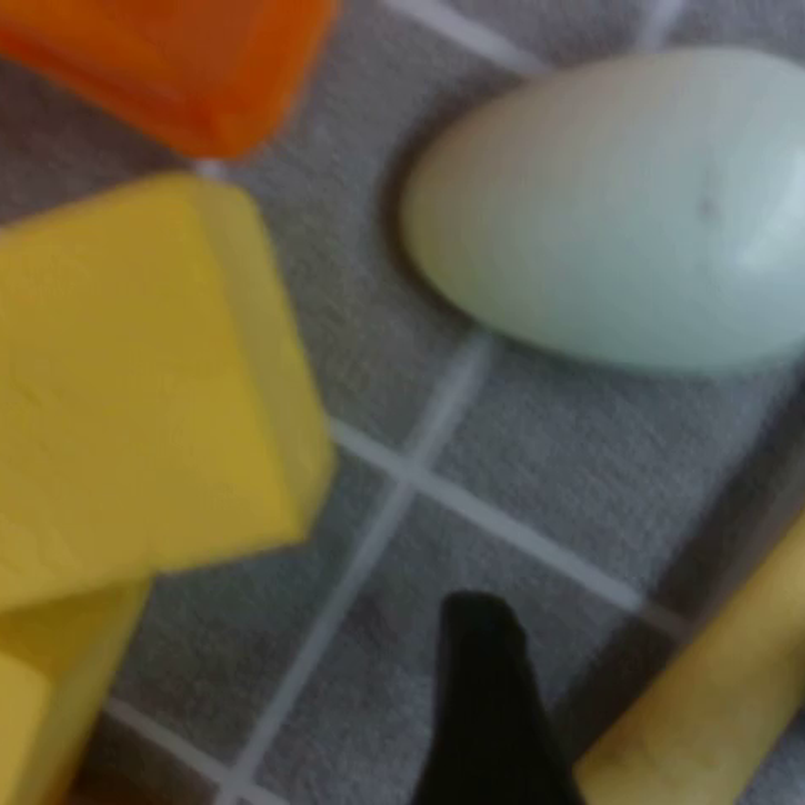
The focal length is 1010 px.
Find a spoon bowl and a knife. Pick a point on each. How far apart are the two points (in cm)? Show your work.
Spoon bowl: at (628, 208), depth ≈ 11.5 cm
Knife: at (727, 686), depth ≈ 12.6 cm
Offset in the image plane ≈ 5.9 cm
Depth offset = 12.6 - 11.5 = 1.1 cm
Straight-line distance = sqrt(offset in the image plane^2 + depth offset^2) = sqrt(5.9^2 + 1.1^2) = 6.0 cm
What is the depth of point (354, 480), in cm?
14.3
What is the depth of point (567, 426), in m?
0.136
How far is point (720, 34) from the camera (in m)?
0.123
